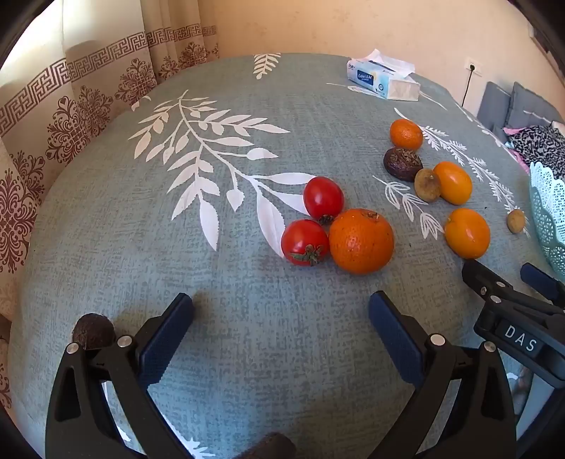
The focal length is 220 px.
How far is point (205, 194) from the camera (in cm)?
16.4
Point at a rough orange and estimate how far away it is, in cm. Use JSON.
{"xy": [406, 136], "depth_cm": 18.4}
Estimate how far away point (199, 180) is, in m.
0.174
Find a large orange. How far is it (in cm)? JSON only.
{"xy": [362, 238], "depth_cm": 10.5}
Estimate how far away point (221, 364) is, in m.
0.092
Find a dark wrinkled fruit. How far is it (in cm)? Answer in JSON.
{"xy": [403, 163], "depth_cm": 16.3}
